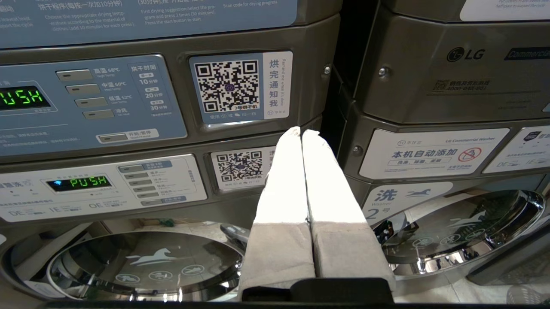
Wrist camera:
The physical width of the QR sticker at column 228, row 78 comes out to 6.1 centimetres.
